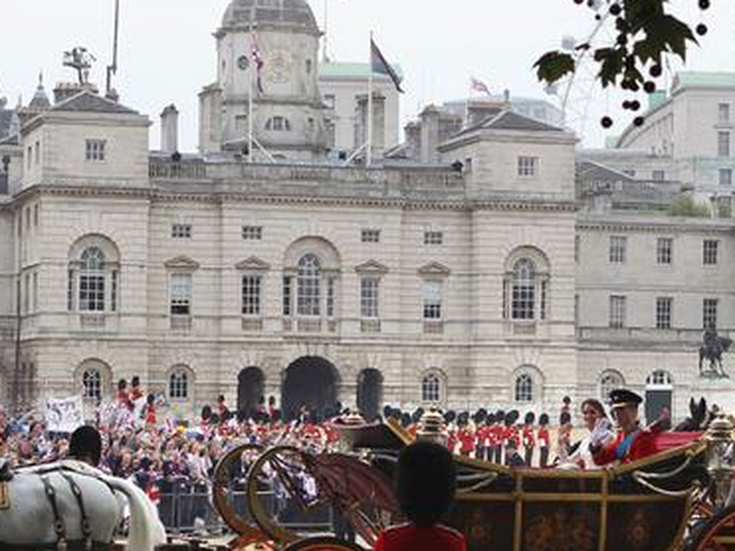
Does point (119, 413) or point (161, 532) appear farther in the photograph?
point (119, 413)

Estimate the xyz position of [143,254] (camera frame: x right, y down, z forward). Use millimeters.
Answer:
(-7279, -673, 79533)

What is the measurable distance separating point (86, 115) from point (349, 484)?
6482 cm

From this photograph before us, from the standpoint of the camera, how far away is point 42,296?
7876cm

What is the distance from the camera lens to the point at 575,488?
1540 cm

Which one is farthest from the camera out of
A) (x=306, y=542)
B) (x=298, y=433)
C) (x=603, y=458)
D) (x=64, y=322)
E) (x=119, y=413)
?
(x=64, y=322)

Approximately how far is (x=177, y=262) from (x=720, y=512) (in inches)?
2573

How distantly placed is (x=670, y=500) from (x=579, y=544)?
27.6 inches

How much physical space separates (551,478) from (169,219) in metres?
65.7

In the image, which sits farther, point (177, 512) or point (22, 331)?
point (22, 331)

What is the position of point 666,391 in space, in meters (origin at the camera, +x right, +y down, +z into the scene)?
(8.43, 3.27, 67.95)

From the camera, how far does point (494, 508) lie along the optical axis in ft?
49.7

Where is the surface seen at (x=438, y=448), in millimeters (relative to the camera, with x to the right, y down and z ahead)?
(342, 834, 11643)

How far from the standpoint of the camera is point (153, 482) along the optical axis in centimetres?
3221

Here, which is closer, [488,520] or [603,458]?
[488,520]

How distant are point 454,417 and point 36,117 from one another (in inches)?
978

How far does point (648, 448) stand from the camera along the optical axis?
17.6 meters

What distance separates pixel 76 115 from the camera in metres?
79.1

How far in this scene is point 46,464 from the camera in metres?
16.2

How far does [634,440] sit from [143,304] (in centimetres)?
6244

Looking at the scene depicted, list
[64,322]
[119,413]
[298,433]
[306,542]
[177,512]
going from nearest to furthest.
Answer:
[306,542] → [177,512] → [298,433] → [119,413] → [64,322]

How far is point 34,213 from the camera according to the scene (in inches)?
3163

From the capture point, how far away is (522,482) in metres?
15.2
